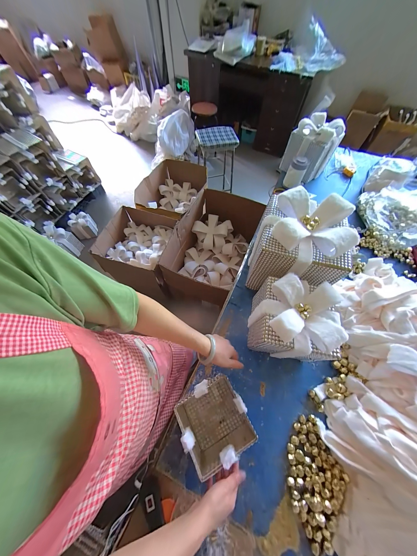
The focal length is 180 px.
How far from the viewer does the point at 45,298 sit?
194mm

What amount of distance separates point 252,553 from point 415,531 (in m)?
0.384

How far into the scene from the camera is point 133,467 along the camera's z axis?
46.1cm

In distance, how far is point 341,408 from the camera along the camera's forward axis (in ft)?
1.883

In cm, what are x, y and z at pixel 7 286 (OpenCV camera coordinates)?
(-18.2, 0.8, 16.1)

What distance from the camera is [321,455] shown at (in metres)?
0.536

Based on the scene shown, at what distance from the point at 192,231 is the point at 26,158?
195.4cm

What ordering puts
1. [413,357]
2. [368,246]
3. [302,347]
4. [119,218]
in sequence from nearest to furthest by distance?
[302,347] < [413,357] < [368,246] < [119,218]

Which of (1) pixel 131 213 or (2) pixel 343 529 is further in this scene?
(1) pixel 131 213

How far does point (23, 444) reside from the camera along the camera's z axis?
0.161 m

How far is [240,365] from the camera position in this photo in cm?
50.4

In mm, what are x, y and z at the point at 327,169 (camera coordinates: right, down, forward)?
(907, -824, 1358)

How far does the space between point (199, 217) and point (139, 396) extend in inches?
55.25

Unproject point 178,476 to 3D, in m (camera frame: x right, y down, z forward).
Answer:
(-0.087, 0.579, 0.519)

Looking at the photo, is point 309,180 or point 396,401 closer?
point 396,401

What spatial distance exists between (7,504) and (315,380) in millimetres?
756

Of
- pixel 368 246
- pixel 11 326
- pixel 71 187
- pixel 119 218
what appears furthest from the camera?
pixel 71 187

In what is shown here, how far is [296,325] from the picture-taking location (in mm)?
451

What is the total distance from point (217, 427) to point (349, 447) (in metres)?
0.379

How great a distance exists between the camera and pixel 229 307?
2.436 ft

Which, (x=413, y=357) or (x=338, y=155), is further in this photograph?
(x=338, y=155)

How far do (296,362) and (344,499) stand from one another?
345mm

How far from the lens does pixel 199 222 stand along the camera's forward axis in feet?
4.709
